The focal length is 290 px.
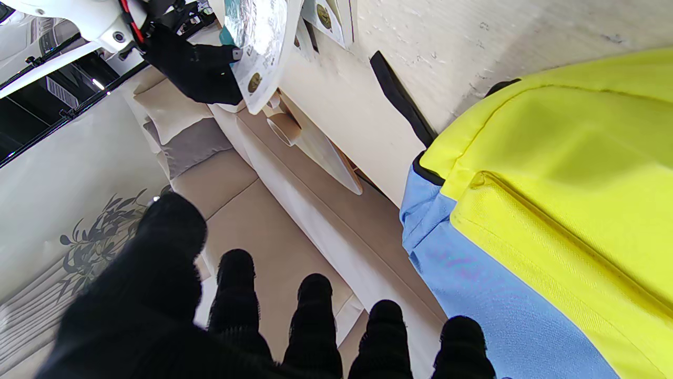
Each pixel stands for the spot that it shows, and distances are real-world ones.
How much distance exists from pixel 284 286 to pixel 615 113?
1.866ft

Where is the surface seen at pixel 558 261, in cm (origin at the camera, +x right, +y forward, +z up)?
(15.6, 18.8, -4.4)

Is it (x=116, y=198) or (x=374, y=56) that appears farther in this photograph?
(x=116, y=198)

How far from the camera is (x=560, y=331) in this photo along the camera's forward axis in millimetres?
220

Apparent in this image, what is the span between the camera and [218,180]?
73.7 cm

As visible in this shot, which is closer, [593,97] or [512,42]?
[593,97]

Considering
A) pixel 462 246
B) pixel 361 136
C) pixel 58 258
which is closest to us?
pixel 462 246

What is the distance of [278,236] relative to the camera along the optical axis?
25.43 inches

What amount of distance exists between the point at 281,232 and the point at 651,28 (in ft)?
1.976

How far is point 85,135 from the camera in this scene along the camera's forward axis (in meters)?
0.829

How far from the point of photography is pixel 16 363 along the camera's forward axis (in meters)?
0.556

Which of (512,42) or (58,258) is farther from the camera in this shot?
(58,258)

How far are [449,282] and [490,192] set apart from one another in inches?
5.20

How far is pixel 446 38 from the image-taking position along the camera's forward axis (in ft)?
0.673

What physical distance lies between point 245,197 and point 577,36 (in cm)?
64.9

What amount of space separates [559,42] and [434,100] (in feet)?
0.379

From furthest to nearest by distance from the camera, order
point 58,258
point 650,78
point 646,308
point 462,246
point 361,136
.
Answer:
point 58,258
point 361,136
point 462,246
point 646,308
point 650,78

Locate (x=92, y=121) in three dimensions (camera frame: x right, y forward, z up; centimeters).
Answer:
(-68.7, 85.2, 22.0)

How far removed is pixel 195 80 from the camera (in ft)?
1.249

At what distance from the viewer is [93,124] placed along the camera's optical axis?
849 millimetres

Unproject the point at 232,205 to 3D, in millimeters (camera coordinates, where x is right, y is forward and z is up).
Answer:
(-217, 692, -24)

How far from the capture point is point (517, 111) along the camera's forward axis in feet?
0.438

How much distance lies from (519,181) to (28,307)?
921 mm
